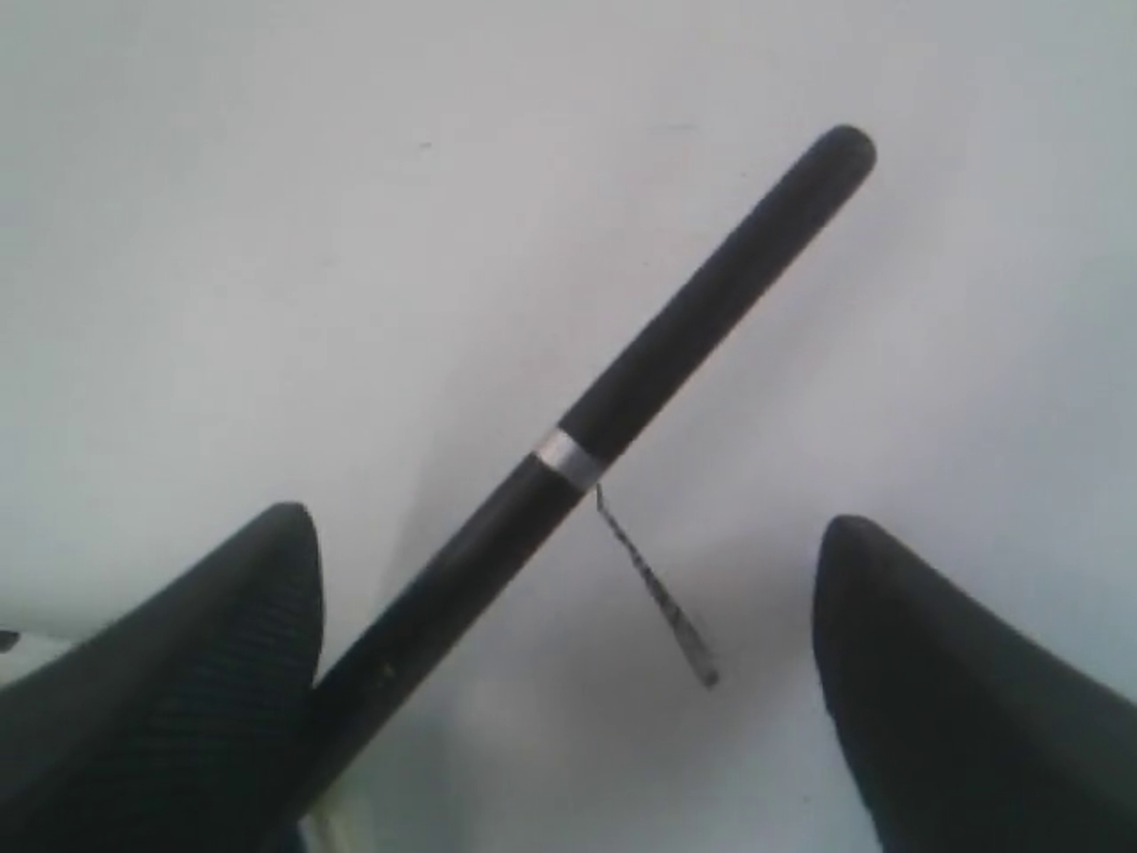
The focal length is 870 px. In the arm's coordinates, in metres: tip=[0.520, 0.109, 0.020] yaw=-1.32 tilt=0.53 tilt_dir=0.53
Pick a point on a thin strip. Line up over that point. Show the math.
Thin strip: pixel (656, 596)
Going straight down, the gripper lands at: (585, 602)
Error right in the image ≈ 0.012 m
Error up in the image ≈ 0.001 m
Image right, in the arm's axes = (cos(yaw), sin(yaw)) = (cos(-1.32), sin(-1.32)) = (0.248, -0.969)
Image up, in the arm's axes = (-sin(yaw), cos(yaw)) = (0.969, 0.248)
Move = error right * image right + error up * image up = 0.012 * (0.248, -0.969) + 0.001 * (0.969, 0.248) = (0.004, -0.011) m
New position = tip + move = (0.520, 0.109) + (0.004, -0.011) = (0.524, 0.098) m
Length of the move = sqrt(0.004^2 + (-0.011)^2) = 0.012 m
Lined up to begin with (within 0.02 m)? 0.012 < 0.02, so yes
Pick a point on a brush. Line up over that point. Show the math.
Brush: pixel (588, 438)
Going straight down, the gripper lands at: (585, 602)
Error right in the image ≈ 0.005 m
Error up in the image ≈ 0.023 m
Image right, in the arm's axes = (cos(yaw), sin(yaw)) = (cos(-1.32), sin(-1.32)) = (0.248, -0.969)
Image up, in the arm's axes = (-sin(yaw), cos(yaw)) = (0.969, 0.248)
Move = error right * image right + error up * image up = 0.005 * (0.248, -0.969) + 0.023 * (0.969, 0.248) = (0.024, 0.001) m
New position = tip + move = (0.520, 0.109) + (0.024, 0.001) = (0.544, 0.110) m
Length of the move = sqrt(0.024^2 + 0.001^2) = 0.024 m
Lined up to begin with (within 0.02 m)? 0.024 >= 0.02, so no
